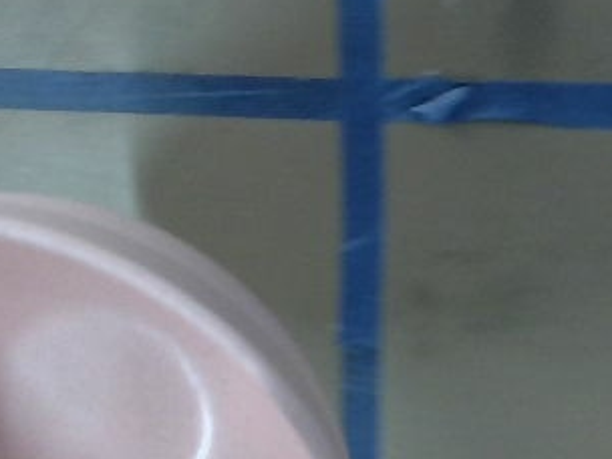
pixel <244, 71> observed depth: 0.210 metres.
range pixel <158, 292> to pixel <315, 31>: 0.084 metres.
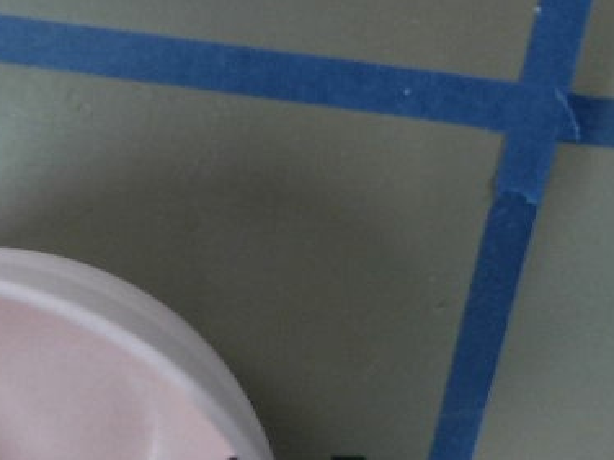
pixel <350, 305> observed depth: 0.172 metres.
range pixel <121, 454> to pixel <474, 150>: 0.109 metres.
